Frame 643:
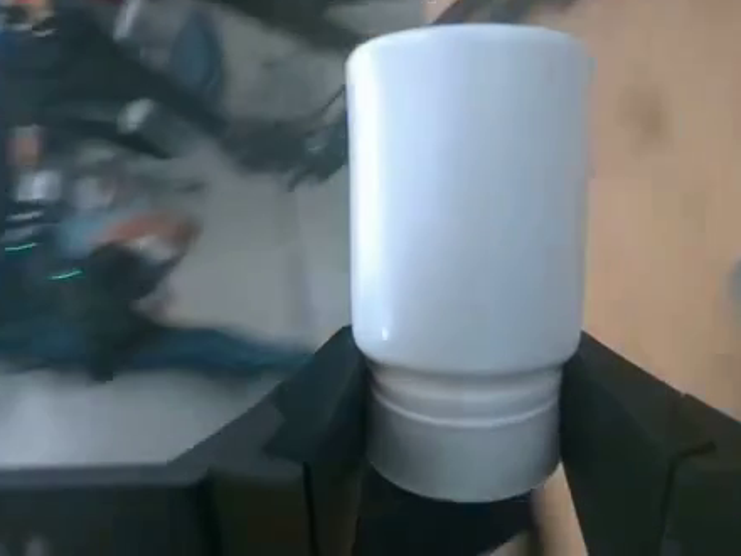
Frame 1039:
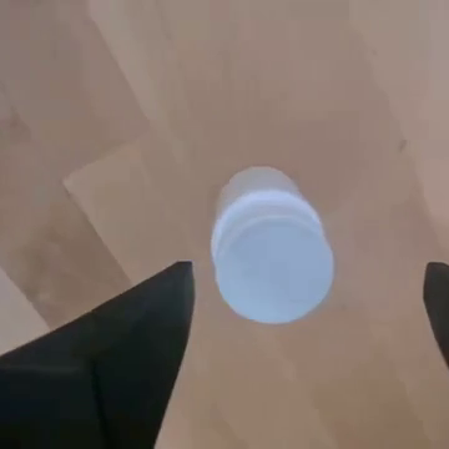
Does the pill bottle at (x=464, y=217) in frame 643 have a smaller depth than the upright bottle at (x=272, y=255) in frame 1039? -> yes
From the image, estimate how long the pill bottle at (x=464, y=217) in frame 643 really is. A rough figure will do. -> 7 centimeters
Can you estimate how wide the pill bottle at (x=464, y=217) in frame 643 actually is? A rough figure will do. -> 4 centimeters
